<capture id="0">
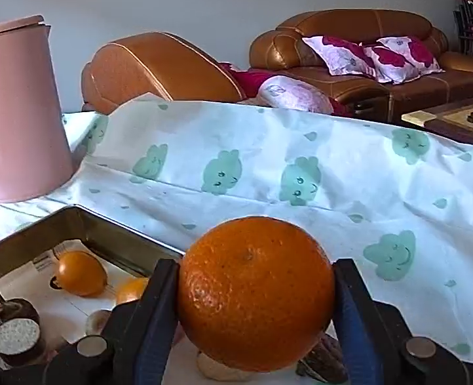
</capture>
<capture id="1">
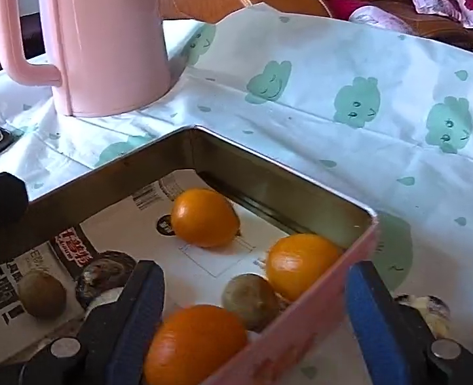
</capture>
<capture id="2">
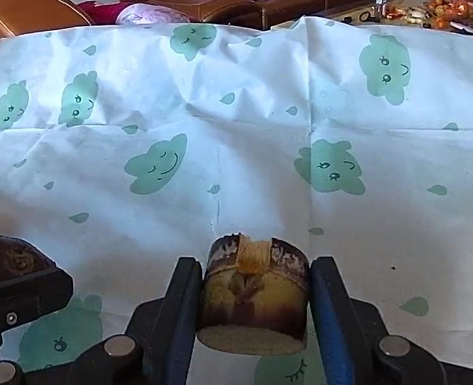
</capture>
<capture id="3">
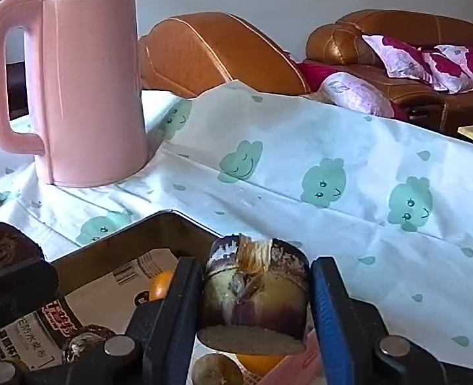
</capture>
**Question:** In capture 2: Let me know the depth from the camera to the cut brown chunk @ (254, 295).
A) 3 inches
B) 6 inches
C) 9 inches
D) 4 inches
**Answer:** D

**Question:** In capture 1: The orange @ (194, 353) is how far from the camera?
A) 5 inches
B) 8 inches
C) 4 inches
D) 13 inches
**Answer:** A

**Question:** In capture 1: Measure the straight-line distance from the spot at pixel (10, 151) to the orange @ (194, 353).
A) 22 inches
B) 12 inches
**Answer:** B

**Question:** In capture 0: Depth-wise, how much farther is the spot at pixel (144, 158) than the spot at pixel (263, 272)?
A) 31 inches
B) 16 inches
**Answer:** B

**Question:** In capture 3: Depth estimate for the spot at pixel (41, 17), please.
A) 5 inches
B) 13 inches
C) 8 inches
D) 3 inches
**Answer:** B

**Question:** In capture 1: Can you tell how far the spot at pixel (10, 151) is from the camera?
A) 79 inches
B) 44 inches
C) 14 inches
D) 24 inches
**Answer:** C

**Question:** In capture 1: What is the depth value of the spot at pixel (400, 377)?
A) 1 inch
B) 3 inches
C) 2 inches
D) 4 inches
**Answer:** B

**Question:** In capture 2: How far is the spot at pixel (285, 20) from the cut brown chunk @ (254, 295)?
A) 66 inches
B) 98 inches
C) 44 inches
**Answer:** B

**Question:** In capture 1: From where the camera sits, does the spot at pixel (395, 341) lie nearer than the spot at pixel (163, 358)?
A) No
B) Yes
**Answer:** B

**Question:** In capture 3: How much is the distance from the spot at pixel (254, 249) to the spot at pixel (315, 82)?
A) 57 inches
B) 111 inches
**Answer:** A

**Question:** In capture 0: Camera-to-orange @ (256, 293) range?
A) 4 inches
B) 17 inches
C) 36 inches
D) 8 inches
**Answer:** A

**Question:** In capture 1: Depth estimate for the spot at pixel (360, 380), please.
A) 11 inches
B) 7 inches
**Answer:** B

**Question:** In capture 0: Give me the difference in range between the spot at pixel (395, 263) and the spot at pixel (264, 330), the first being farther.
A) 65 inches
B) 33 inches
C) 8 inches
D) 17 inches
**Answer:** C

